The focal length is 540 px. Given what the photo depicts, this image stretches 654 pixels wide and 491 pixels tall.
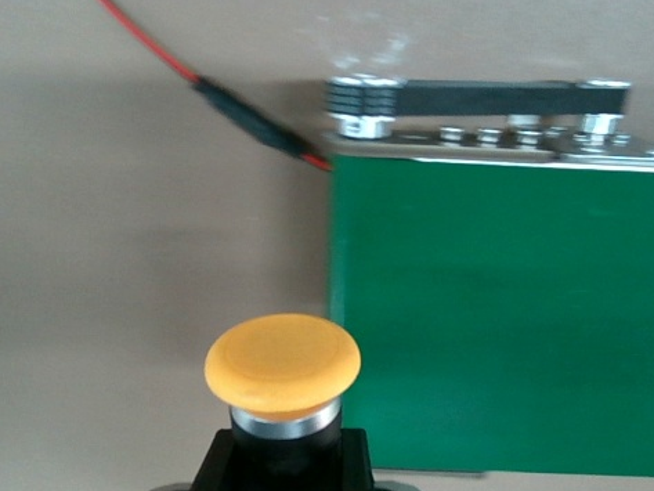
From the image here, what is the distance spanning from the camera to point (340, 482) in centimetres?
13.3

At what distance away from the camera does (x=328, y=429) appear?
0.430ft

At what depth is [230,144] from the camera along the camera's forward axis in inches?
10.31

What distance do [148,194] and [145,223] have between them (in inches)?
0.64

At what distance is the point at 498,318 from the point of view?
0.718ft

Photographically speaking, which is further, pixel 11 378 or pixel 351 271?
pixel 11 378

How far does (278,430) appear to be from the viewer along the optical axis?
0.409 ft

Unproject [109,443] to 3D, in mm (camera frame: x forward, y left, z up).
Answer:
(339, 139, -127)

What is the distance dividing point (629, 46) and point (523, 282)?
0.123 metres

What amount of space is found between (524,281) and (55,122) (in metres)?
0.227

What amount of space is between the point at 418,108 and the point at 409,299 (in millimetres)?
75

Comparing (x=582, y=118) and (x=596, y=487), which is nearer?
(x=582, y=118)

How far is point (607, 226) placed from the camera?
20.2 cm

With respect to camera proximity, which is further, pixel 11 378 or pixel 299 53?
pixel 11 378

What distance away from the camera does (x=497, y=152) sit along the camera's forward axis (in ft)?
0.640

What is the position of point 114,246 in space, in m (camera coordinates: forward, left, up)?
(0.285, 0.114, -0.001)

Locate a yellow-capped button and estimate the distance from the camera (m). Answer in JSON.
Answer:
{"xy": [282, 361], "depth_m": 0.127}

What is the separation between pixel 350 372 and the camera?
13.0 centimetres
